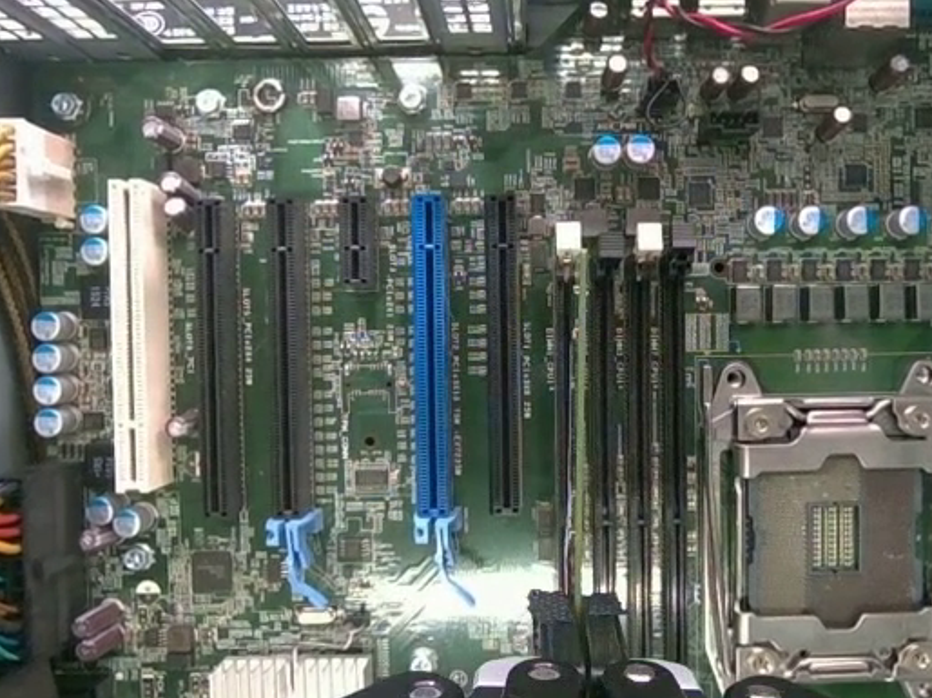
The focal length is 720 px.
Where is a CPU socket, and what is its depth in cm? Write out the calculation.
Position in the image: (838, 559)
Edge pixels: (842, 397), (842, 680)
Size in pixels = 680 − 397 = 283 px
Real size ≈ 8.3 cm
Depth = focal length × real size ÷ size in pixels = 720 × 8.3 ÷ 283 = 21.1 cm
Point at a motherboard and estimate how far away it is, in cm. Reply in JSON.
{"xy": [456, 339], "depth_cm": 20.8}
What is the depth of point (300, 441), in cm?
20.6
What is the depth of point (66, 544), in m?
0.20
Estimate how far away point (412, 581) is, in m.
0.21
